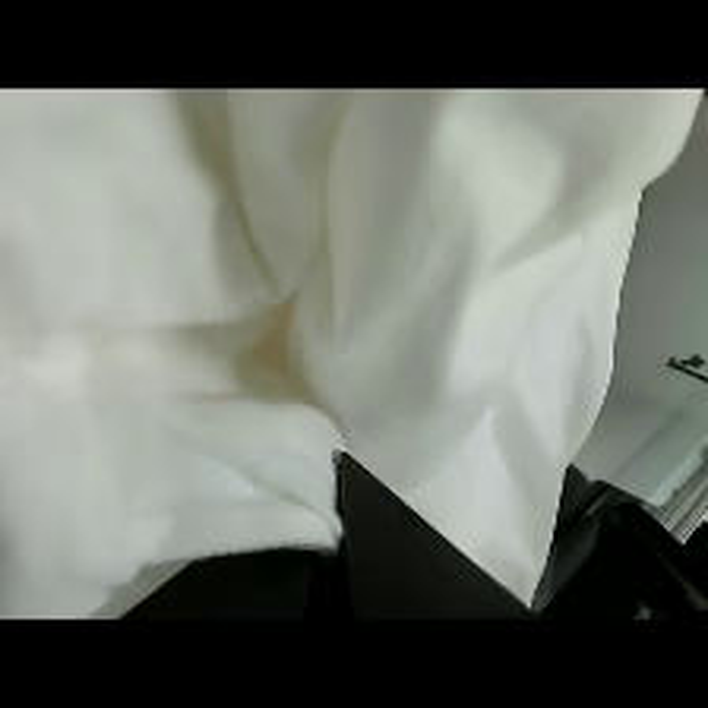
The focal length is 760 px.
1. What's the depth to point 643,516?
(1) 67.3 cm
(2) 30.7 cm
1
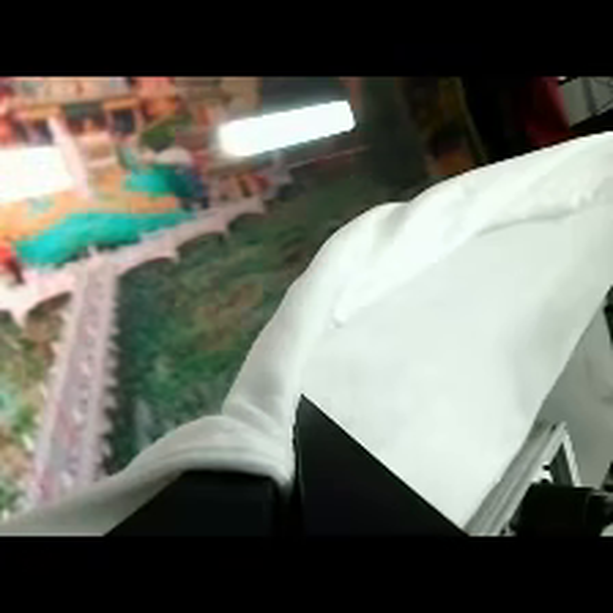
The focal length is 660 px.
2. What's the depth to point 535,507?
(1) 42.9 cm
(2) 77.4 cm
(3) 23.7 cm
2
